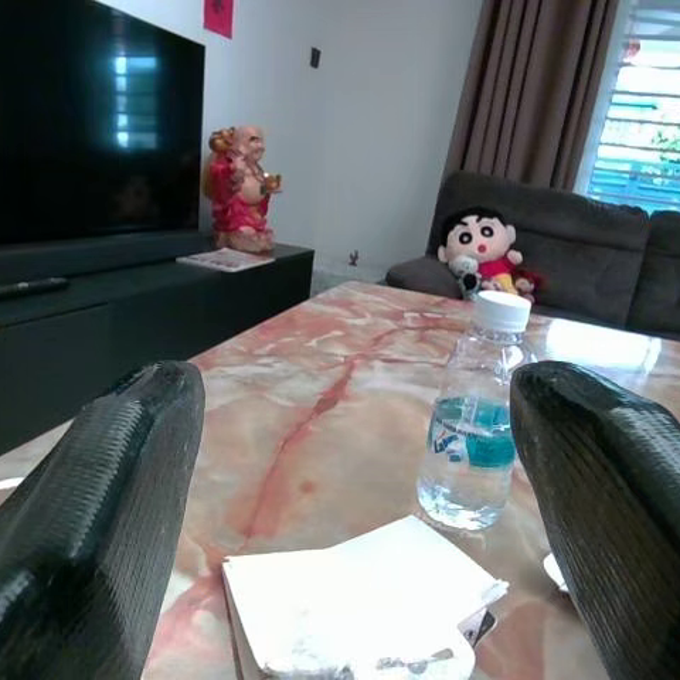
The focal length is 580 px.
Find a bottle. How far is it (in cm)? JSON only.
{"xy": [468, 463], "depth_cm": 31.2}
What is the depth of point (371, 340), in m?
0.663
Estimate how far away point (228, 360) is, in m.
0.546
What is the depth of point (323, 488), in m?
0.356
